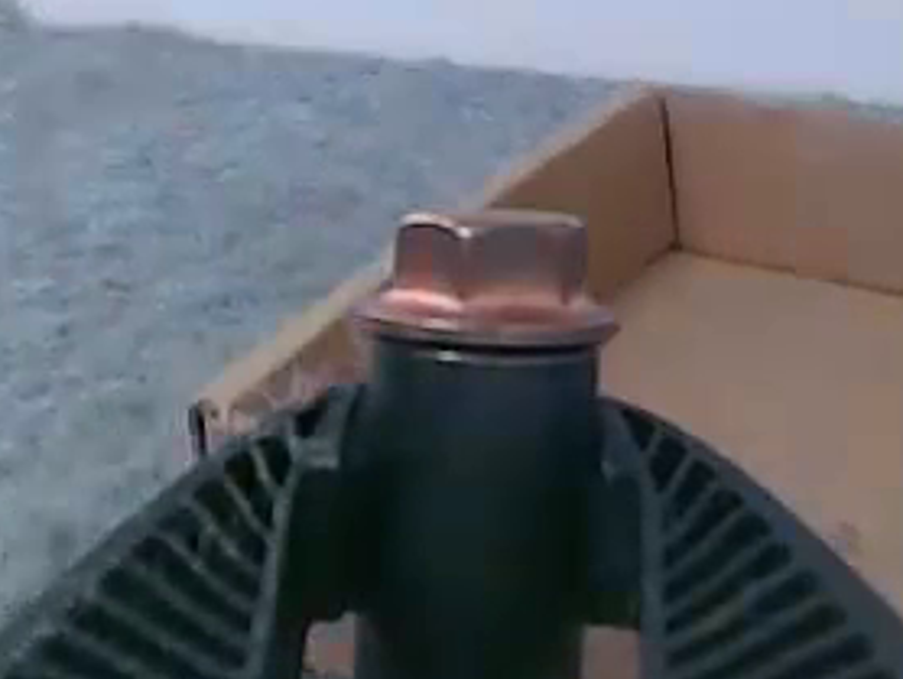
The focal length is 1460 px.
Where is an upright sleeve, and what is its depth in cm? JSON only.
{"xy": [466, 592], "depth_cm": 11.4}
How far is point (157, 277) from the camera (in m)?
0.369
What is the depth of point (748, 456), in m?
0.290
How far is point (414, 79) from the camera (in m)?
0.504
